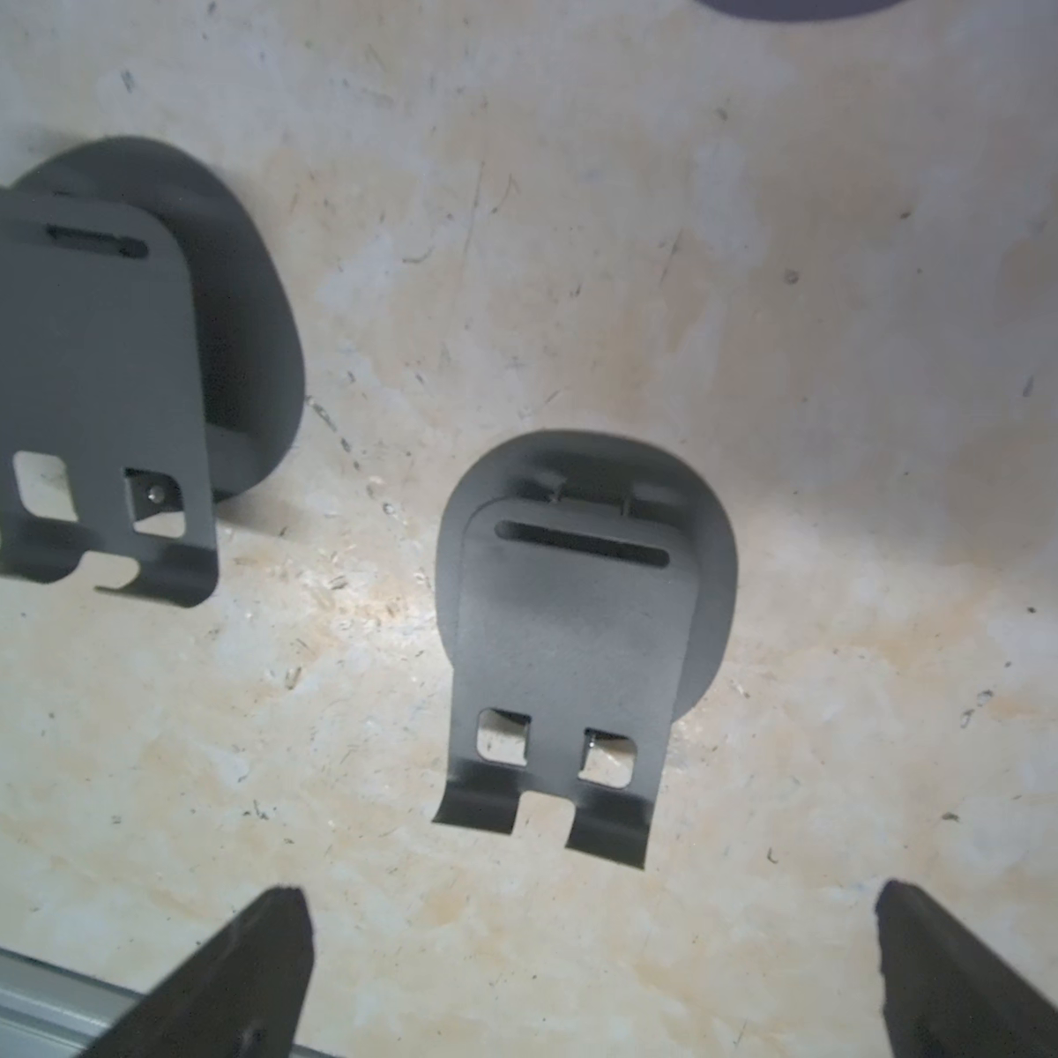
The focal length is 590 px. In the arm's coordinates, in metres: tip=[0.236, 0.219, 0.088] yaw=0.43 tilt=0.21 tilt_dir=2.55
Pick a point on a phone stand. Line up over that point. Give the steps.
Phone stand: at (572, 640)
Going straight down, the gripper lands at: (625, 701)
Offset right in the image: about -0.014 m
Offset up in the image: about 0.016 m
Image right, in the arm's axes = (cos(yaw), sin(yaw)) = (cos(0.43), sin(0.43)) = (0.909, 0.417)
Image up, in the arm's axes = (-sin(yaw), cos(yaw)) = (-0.417, 0.909)
Move = offset right * image right + offset up * image up = -0.014 * (0.909, 0.417) + 0.016 * (-0.417, 0.909) = (-0.019, 0.009) m
Target = tip + move = (0.236, 0.219) + (-0.019, 0.009) = (0.217, 0.228) m
Length of the move = sqrt((-0.019)^2 + 0.009^2) = 0.021 m
Lined up already (within 0.02 m)? 0.021 >= 0.02, so no
